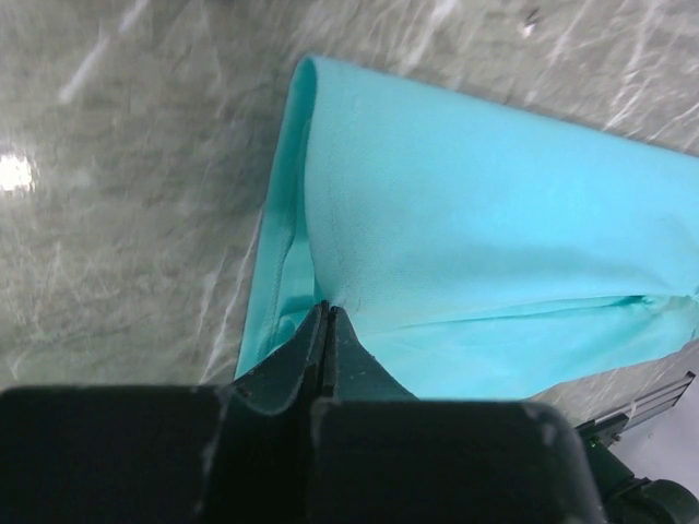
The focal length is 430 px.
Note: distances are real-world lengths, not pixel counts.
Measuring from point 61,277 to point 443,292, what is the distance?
17.0 centimetres

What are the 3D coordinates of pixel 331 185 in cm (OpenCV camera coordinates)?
(-0.7, -3.3, 17.7)

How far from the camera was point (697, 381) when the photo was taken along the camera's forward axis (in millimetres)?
708

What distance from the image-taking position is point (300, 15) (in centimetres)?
15.3

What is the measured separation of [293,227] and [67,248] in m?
0.089

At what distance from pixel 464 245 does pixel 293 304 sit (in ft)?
0.316

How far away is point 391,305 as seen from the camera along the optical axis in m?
0.204

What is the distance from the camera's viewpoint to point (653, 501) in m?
0.482

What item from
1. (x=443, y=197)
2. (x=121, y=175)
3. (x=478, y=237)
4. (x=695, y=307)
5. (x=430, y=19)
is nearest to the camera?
(x=121, y=175)

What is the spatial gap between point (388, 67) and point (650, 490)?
1.900ft

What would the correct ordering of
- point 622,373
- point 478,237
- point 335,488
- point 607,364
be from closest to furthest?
point 335,488 < point 478,237 < point 607,364 < point 622,373

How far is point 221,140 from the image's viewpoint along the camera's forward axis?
163 millimetres

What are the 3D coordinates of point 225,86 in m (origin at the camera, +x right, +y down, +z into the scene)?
(-0.044, -0.064, 0.154)

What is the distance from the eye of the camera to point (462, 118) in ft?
0.666

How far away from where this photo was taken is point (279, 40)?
15.4 centimetres

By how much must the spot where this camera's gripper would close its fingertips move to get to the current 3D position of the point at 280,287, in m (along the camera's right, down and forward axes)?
(-0.027, -0.007, 0.059)

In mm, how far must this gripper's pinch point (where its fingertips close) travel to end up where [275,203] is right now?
63

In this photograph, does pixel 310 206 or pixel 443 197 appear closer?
pixel 310 206

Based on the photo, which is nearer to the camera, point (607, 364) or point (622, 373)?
point (607, 364)

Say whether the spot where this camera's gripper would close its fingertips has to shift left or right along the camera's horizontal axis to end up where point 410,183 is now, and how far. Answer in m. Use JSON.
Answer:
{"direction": "right", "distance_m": 0.035}

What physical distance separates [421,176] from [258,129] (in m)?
0.079

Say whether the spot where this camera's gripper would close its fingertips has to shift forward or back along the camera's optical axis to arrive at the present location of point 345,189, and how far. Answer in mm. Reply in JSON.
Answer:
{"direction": "forward", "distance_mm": 32}

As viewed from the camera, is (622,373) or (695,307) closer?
(695,307)

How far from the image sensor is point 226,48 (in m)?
0.147

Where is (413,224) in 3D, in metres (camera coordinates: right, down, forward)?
(0.032, -0.020, 0.207)

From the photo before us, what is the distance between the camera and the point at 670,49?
25.4 cm

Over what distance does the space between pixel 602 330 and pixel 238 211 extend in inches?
14.16
